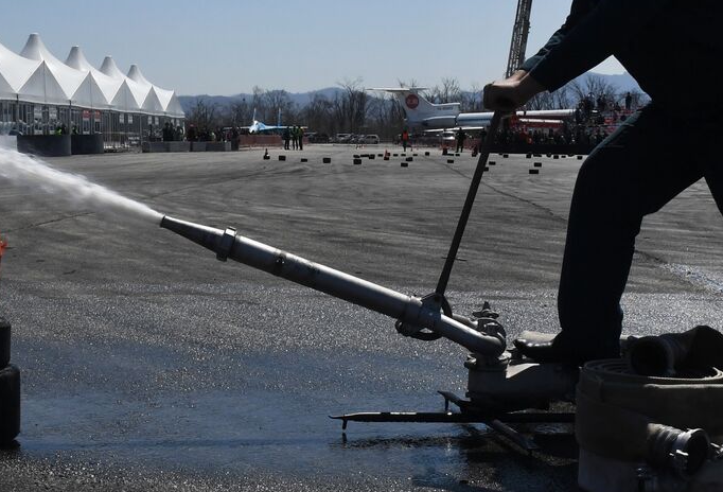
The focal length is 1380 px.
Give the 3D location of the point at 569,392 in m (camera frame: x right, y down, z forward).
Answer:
(0.82, 0.58, 5.58)

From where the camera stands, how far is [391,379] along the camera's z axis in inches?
263

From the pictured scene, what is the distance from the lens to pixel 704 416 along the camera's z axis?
4.34 m

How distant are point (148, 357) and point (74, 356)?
0.39 meters

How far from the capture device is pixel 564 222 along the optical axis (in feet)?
63.0

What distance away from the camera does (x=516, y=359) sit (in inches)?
220

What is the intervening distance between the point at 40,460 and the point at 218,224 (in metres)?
12.3

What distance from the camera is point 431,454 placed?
197 inches

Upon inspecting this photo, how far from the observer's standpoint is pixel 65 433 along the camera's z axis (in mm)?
5241

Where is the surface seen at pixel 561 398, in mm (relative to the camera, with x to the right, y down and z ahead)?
(787, 604, 5596)

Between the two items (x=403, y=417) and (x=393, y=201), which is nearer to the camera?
(x=403, y=417)

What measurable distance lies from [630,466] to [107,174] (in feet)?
107

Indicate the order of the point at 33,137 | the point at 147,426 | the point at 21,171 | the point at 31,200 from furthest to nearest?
the point at 33,137 → the point at 31,200 → the point at 21,171 → the point at 147,426

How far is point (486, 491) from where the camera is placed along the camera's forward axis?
14.6 ft

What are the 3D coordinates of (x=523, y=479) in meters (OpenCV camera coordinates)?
(0.53, 0.77, 4.63)

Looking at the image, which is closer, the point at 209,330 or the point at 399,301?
the point at 399,301

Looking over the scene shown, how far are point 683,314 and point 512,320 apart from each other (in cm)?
131

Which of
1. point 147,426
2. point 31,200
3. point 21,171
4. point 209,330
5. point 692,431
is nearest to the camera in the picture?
point 692,431

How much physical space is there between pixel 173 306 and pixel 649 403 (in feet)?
17.1

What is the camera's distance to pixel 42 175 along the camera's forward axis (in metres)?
6.59

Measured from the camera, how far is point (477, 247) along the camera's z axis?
47.1 ft

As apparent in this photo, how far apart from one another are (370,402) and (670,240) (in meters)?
10.7
